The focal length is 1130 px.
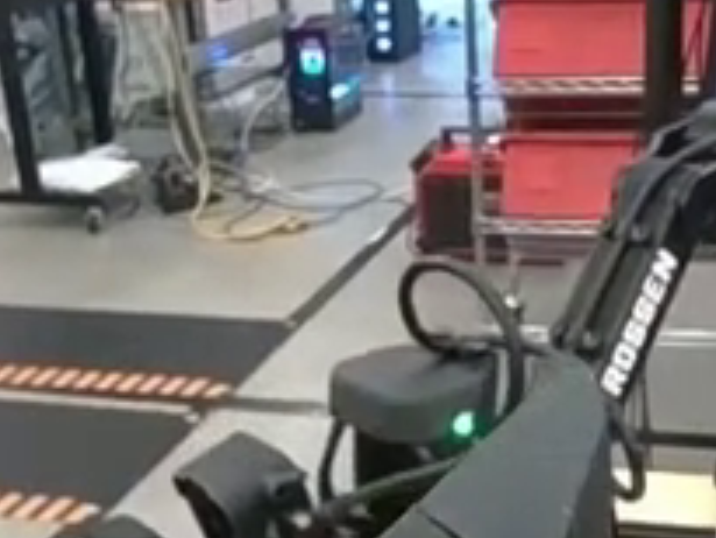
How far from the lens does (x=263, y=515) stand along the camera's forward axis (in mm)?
487

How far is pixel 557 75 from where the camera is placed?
99.84 inches

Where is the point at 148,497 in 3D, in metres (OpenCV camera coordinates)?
(-0.427, 0.484, 2.578)

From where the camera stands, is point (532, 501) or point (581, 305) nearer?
point (532, 501)

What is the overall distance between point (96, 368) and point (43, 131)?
1.535 meters

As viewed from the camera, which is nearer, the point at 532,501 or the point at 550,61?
the point at 532,501

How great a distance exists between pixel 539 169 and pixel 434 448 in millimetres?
2240

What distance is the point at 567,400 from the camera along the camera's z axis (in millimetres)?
93

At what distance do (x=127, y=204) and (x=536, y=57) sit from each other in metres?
2.320

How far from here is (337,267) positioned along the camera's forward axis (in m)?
3.723

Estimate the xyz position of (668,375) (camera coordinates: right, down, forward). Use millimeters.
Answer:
(710, 246, 2527)

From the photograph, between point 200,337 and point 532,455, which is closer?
point 532,455

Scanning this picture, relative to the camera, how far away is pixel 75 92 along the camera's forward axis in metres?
4.520

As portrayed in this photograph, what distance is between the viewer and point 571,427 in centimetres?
8.8

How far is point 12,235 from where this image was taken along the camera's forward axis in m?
4.274

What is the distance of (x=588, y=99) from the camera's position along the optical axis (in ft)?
8.379

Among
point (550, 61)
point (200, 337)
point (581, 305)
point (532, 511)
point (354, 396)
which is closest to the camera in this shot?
point (532, 511)

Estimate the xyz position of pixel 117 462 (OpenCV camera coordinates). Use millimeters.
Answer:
(-521, 434, 2739)

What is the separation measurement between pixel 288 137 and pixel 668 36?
398.7 centimetres

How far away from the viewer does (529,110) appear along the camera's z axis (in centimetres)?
265.3

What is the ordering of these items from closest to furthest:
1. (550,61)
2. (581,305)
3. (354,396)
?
(354,396)
(581,305)
(550,61)

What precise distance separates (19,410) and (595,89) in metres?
1.632

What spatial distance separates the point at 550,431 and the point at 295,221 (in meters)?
4.079
